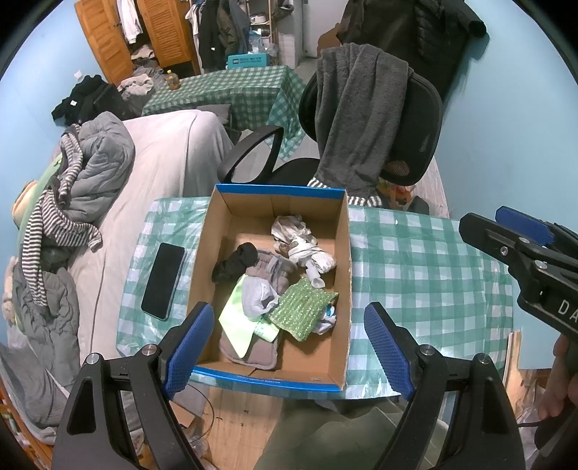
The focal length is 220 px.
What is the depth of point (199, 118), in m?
0.991
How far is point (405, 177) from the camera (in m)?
0.599
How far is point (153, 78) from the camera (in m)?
1.246
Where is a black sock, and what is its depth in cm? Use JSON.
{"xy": [235, 262], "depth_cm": 36.9}
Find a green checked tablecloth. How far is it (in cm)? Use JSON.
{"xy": [426, 275], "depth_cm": 39.8}
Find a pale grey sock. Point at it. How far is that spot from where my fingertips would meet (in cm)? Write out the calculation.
Where the fingertips would meet: pixel (287, 301), depth ≈ 13.1 cm
Pale grey sock: pixel (258, 298), depth ≈ 31.5 cm
Ahead = object depth − fingertip depth = 31.5 − 13.1 = 18.4 cm
Right of the fingertips ≈ -4.2 cm
Down from the fingertips ≈ 4.5 cm
Straight-line distance = √(ahead² + right² + down²) = √(18.4² + (-4.2)² + 4.5²) = 19.4 cm
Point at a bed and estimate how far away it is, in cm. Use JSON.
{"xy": [163, 170], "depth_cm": 84.3}
